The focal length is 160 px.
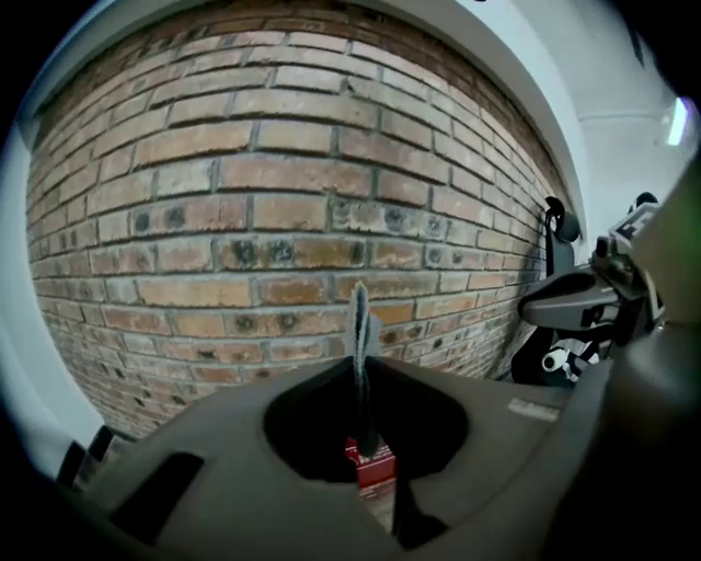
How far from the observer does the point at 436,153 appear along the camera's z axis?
0.880 ft

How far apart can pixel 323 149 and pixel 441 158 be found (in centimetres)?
24.0

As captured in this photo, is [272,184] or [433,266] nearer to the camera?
[272,184]

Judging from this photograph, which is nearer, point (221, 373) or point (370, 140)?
point (370, 140)

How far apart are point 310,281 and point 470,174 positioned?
0.428m

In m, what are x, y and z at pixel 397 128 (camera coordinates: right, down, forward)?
(0.077, -0.267, 0.233)

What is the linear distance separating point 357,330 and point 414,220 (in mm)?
265

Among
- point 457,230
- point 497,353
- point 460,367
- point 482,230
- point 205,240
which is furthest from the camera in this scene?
point 497,353

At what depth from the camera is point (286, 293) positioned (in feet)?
0.848

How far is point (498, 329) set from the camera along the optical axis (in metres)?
0.562

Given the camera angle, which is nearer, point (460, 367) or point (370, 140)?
point (370, 140)

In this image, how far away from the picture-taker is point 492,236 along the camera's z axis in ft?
1.259

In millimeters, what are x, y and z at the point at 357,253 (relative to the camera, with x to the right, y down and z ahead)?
(6, -40, 278)

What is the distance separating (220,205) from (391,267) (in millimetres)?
302

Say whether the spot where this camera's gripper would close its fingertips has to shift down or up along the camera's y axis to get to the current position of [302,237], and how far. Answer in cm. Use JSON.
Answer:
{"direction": "up", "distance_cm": 11.5}

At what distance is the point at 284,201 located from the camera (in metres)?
0.221

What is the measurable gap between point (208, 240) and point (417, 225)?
14.12 inches

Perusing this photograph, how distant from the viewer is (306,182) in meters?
0.222

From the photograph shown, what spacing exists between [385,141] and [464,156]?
0.703 feet

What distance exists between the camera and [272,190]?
211 mm

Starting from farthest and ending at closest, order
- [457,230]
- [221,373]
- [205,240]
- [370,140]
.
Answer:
[457,230] → [221,373] → [370,140] → [205,240]

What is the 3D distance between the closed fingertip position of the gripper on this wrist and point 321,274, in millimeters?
180

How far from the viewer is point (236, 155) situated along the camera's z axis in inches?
7.01

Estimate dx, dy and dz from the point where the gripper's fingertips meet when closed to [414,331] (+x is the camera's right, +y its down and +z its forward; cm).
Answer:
(13.8, 7.8, 26.5)

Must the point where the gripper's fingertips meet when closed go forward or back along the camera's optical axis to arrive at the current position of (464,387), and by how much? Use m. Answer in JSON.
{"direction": "back", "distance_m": 0.060}

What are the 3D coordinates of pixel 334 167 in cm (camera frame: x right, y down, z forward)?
(-3.0, -17.0, 22.7)

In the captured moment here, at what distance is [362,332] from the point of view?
0.098 m
